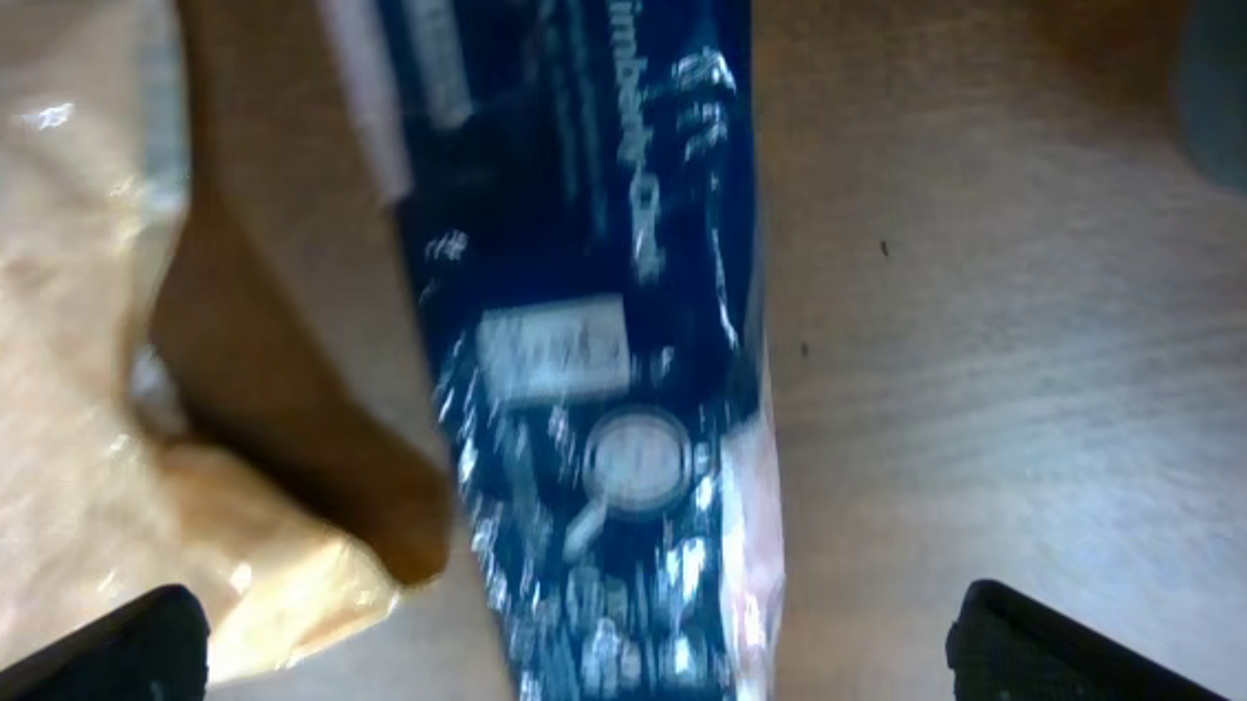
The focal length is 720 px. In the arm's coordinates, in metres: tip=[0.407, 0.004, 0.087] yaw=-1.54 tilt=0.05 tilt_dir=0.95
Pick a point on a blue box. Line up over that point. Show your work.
Blue box: pixel (604, 371)
Where the gripper would land: (607, 505)
Gap right in the picture ≈ 0.000 m
Gap up in the picture ≈ 0.025 m
Picture right, in the arm's axes = (cos(yaw), sin(yaw)) = (cos(-1.54), sin(-1.54)) = (0.031, -1.000)
Picture up, in the arm's axes = (-sin(yaw), cos(yaw)) = (1.000, 0.031)
Move = gap right × picture right + gap up × picture up = 0.000 × (0.031, -1.000) + 0.025 × (1.000, 0.031) = (0.025, 0.001) m
Goal = tip + move = (0.407, 0.004) + (0.025, 0.001) = (0.432, 0.005) m
Length of the move = √(0.025² + 0.001²) = 0.025 m
Lined up already (within 0.02 m)? 0.025 ≥ 0.02, so no
